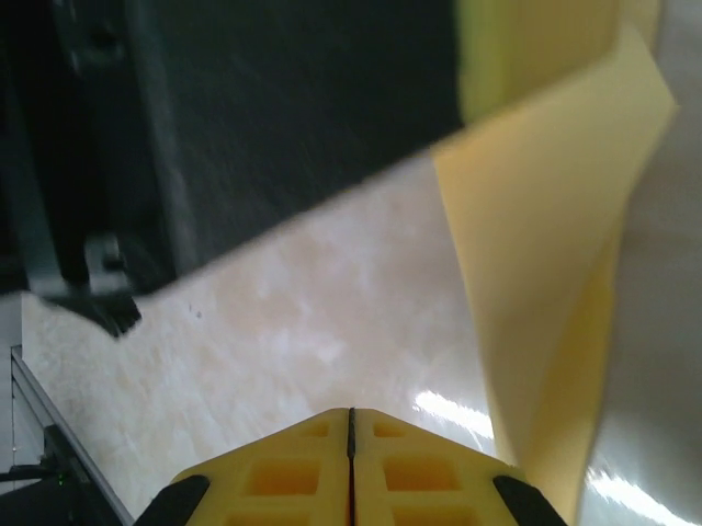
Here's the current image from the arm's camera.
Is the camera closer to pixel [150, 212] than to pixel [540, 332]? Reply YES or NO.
YES

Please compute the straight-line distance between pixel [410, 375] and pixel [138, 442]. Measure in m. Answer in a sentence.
The straight-line distance between pixel [410, 375] and pixel [138, 442] is 0.247 m.

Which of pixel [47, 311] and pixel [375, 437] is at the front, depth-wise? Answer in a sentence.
Out of pixel [47, 311] and pixel [375, 437], closest to the camera is pixel [375, 437].

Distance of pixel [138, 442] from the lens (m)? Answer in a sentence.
Pixel [138, 442] has a depth from the camera of 0.298 m.

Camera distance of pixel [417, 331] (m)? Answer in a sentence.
In this image, the depth of pixel [417, 331] is roughly 0.135 m.

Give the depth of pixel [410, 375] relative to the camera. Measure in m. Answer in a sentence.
The depth at pixel [410, 375] is 0.138 m.

